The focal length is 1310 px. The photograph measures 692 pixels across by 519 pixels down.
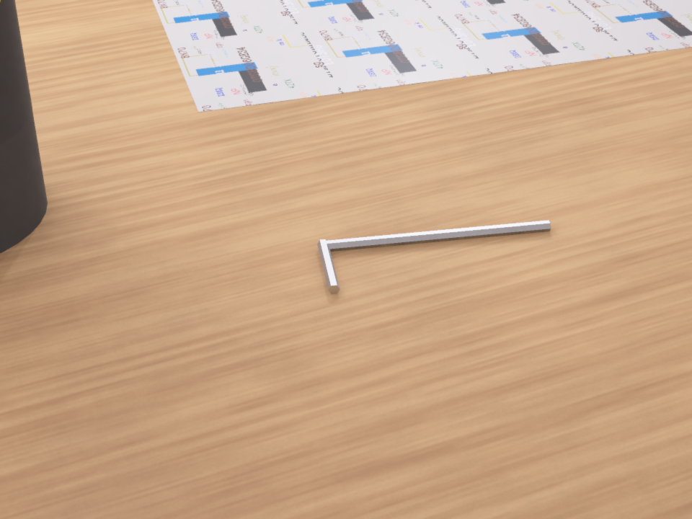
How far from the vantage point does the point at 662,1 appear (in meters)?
0.67

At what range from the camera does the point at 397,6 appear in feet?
2.21

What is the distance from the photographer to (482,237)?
471 millimetres

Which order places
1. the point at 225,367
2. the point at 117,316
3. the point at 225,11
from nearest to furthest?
the point at 225,367 → the point at 117,316 → the point at 225,11

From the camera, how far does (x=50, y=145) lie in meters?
0.55

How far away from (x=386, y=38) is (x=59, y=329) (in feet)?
0.89

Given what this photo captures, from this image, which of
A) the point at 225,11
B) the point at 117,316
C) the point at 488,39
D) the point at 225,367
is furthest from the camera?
the point at 225,11

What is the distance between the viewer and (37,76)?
0.61 m

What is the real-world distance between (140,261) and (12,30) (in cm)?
9.1

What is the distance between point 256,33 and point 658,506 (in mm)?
370

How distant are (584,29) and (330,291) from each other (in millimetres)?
265

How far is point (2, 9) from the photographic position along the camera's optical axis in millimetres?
443

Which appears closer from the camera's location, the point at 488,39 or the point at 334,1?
the point at 488,39

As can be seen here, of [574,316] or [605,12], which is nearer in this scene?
[574,316]

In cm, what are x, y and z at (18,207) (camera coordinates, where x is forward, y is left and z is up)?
(47.2, 11.8, 1.9)

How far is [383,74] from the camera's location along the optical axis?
1.967 ft

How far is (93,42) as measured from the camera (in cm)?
64.3

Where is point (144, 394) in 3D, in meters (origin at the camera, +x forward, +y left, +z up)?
(0.396, 0.061, -0.041)

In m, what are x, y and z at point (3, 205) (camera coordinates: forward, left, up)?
(0.465, 0.122, 0.019)

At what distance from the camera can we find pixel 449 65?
1.991 ft

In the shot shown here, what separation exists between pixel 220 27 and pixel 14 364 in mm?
290

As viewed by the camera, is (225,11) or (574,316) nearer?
(574,316)
